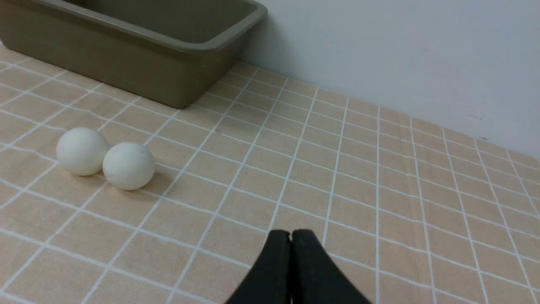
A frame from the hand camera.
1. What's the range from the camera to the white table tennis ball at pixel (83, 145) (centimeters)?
I'd say 30.5 centimeters.
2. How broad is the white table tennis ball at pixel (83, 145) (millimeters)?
Approximately 37 millimeters.
